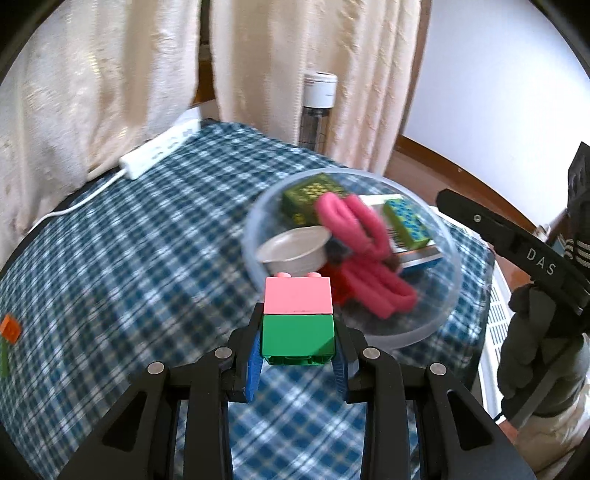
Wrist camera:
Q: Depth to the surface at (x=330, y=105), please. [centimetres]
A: Around 54.0 centimetres.
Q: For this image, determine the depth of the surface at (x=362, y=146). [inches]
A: Around 44.7 inches.
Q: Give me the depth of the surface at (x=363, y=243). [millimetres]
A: Around 183 millimetres.
